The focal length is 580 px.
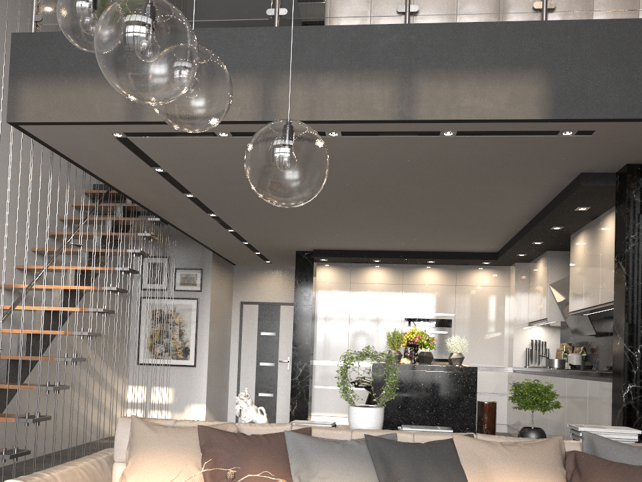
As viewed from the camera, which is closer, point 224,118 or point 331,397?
point 224,118

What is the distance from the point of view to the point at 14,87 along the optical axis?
13.2 feet

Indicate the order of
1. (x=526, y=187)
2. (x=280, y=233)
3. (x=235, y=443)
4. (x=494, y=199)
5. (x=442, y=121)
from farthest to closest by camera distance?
(x=280, y=233) > (x=494, y=199) > (x=526, y=187) > (x=442, y=121) > (x=235, y=443)

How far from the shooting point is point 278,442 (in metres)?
2.77

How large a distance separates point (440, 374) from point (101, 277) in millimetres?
4784

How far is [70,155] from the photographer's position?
4583 millimetres

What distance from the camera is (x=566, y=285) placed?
6.27 meters

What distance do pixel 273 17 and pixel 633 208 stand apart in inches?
243

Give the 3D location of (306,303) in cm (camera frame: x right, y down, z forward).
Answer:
(-21, 86, 798)

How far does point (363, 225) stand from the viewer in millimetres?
6469

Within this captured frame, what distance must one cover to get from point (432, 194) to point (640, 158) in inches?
64.2

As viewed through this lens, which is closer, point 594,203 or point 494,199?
point 594,203

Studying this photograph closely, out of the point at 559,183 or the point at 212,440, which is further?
the point at 559,183

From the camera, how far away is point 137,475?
105 inches

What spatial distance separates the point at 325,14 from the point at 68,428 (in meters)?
5.40

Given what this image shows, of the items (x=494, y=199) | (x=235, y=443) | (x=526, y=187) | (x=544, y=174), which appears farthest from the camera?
(x=494, y=199)

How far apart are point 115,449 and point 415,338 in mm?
3125

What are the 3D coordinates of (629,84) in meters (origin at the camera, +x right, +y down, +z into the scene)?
(1.81, -0.91, 3.60)

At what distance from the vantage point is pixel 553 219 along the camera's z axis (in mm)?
5496

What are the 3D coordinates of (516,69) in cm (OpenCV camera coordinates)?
(117, -101, 369)

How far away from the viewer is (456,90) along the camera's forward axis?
146 inches

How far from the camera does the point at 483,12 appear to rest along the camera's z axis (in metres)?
3.87

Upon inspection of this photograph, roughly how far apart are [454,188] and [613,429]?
8.22 feet
